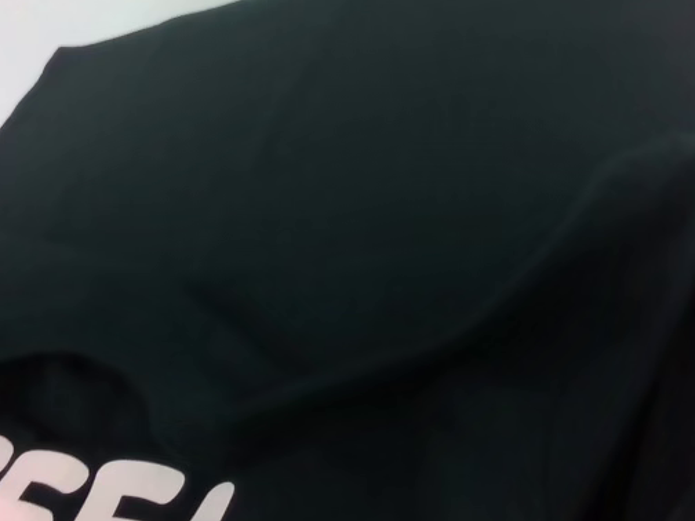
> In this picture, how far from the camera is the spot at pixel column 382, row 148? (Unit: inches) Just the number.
15.5
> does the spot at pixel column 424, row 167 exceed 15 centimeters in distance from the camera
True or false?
True
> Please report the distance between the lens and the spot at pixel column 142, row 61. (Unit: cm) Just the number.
60.0
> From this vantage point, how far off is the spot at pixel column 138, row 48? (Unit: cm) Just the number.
62.2
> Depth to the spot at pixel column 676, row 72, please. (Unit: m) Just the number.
0.342
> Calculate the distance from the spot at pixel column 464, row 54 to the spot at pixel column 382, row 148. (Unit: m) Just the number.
0.070
